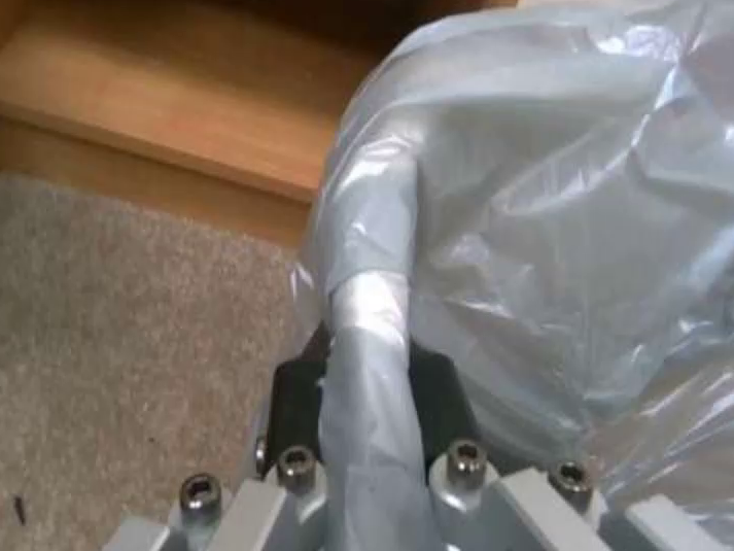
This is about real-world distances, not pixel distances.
Going straight from pixel (32, 105) to pixel (214, 378) covers 22.5 centimeters.
Seen from the camera, pixel (199, 24) lies at a depth of 50.8 centimeters.
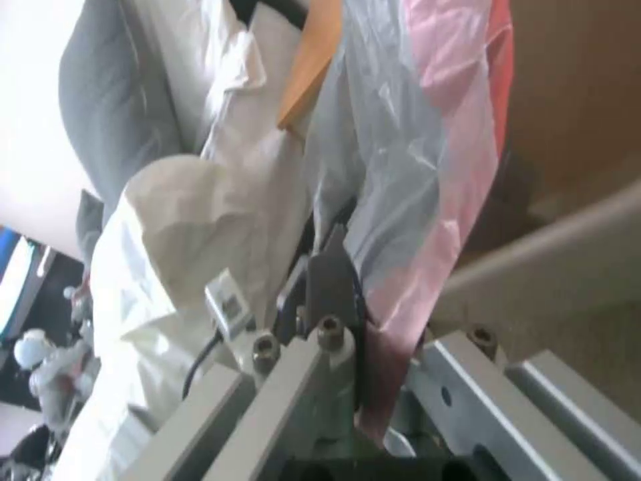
Going straight from pixel (135, 436) to pixel (186, 317) covers 9.7 centimeters.
Seen from the camera, pixel (135, 436) lies at a depth of 31.8 centimeters.
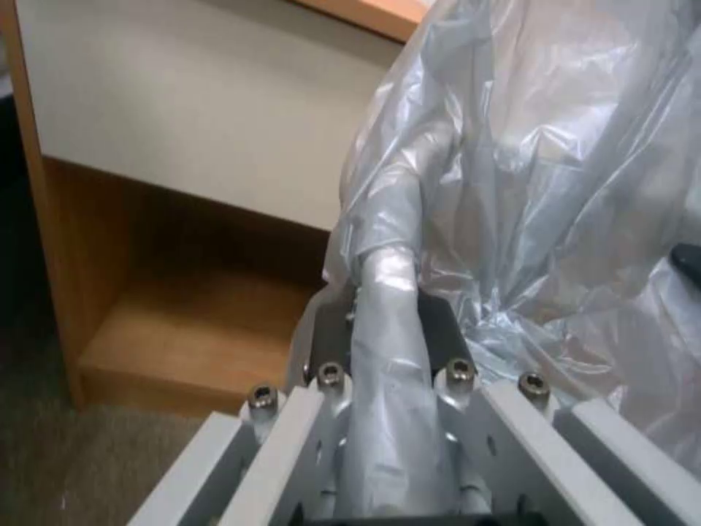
Going straight from pixel (182, 164) to pixel (304, 104) covers 12.4 centimeters.
Seen from the camera, pixel (302, 464) lies at a depth of 7.8 centimeters.
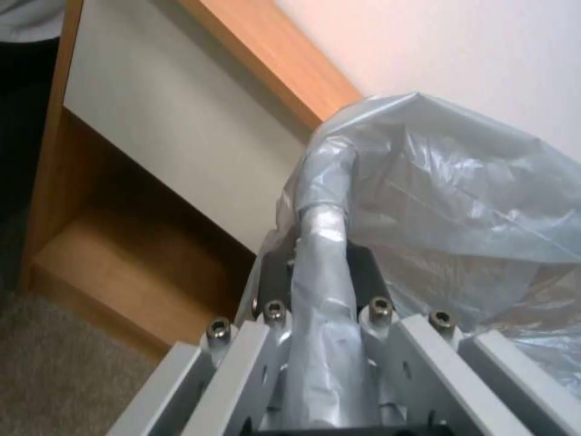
Going straight from pixel (196, 258) to pixel (306, 344) covers 56.0 centimeters.
Seen from the camera, pixel (506, 92) lies at a depth of 60.8 centimeters.
